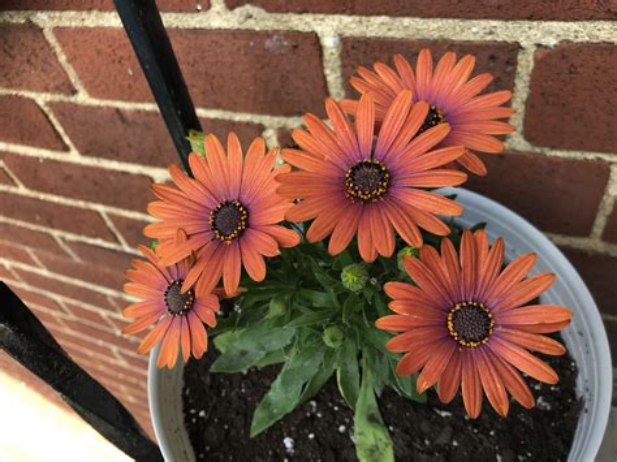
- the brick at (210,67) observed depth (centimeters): 69.5
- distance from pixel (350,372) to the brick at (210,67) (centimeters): 24.0
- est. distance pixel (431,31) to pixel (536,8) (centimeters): 6.9
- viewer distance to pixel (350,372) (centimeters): 62.6
